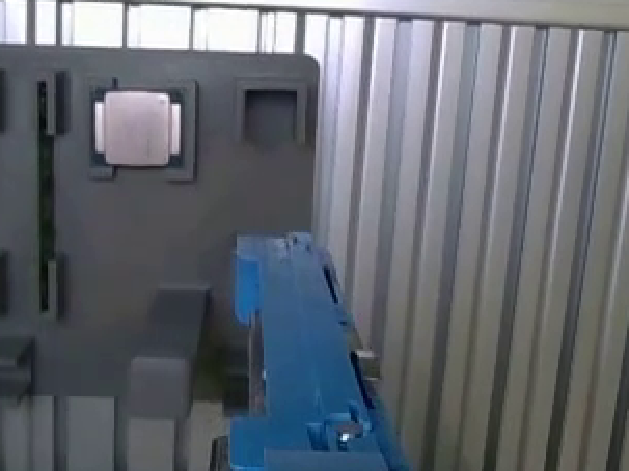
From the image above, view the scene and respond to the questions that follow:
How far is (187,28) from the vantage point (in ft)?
1.55

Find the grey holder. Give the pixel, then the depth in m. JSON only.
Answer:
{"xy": [127, 239], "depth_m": 0.484}

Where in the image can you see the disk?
(366, 364)

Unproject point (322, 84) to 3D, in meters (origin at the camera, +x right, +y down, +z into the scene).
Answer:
(0.004, -0.090, 0.488)

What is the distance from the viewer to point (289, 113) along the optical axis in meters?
0.48

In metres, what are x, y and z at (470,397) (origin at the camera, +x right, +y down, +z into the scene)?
(0.097, 0.102, 0.535)

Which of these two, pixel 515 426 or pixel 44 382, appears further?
pixel 515 426

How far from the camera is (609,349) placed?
0.54 metres

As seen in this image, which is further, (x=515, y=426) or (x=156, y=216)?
(x=515, y=426)

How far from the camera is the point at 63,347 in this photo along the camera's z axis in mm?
493

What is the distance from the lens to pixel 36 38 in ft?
1.53

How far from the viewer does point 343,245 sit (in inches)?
19.58

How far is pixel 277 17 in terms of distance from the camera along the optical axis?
477 mm

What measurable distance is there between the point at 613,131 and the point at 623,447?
20.3cm

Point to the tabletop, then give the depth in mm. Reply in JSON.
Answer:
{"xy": [607, 218], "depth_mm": 519}

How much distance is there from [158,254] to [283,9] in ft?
0.53

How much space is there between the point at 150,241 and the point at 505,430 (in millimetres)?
255

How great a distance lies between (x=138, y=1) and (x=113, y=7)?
0.049 ft

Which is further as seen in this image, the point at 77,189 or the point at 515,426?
the point at 515,426

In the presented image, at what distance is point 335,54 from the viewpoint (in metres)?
0.49
